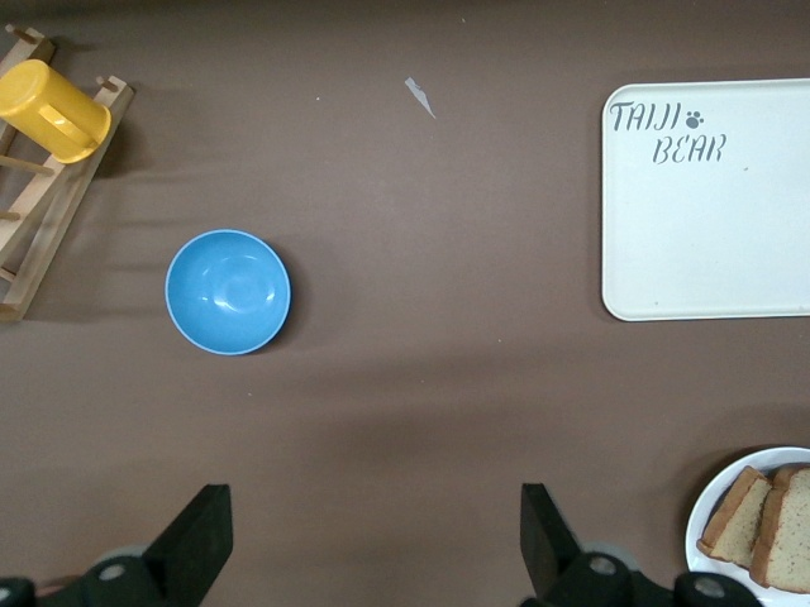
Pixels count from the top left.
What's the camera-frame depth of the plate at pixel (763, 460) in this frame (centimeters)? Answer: 55.5 cm
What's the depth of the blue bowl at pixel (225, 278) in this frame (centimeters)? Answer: 55.6 cm
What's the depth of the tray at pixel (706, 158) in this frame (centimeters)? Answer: 55.0 cm
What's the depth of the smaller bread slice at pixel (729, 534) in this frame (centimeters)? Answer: 55.2 cm
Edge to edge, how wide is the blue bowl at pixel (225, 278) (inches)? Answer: 5.2 in
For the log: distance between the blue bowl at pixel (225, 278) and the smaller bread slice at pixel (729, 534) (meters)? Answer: 0.642 m
